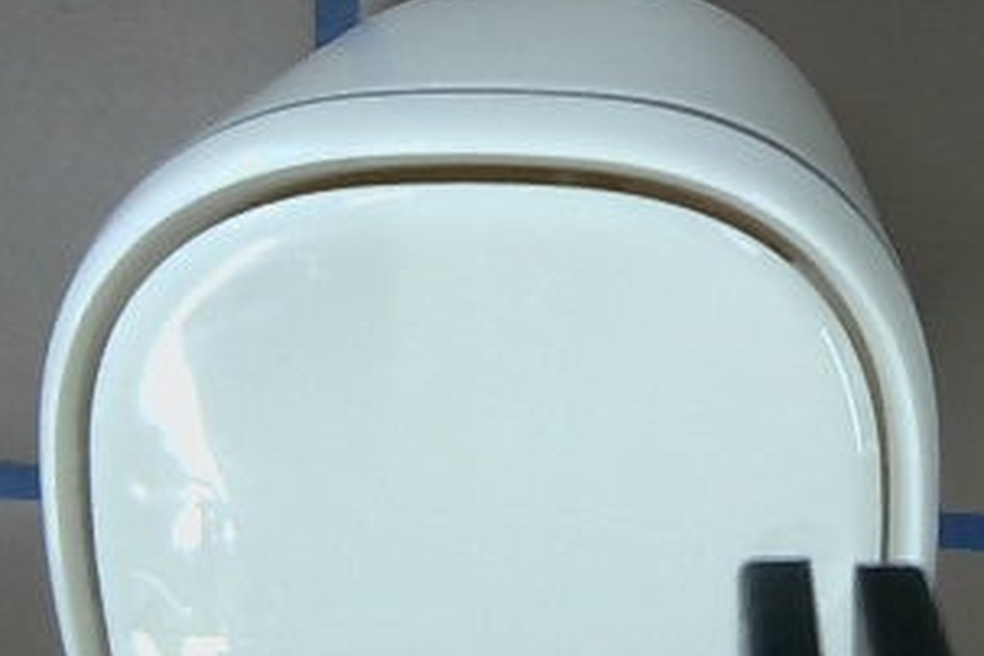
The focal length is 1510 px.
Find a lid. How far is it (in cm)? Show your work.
Position in the image: (446, 453)
Edges: (94, 549), (880, 478)
Size in the image = √((880 - 94)² + (549 - 478)²) = 789 px
Physical size ≈ 11.3 cm
Depth = focal length · physical size / size in the image = 1510 · 11.3 / 789 = 21.6 cm
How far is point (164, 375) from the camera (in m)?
0.21
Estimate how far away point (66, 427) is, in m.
0.21
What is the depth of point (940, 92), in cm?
34.3
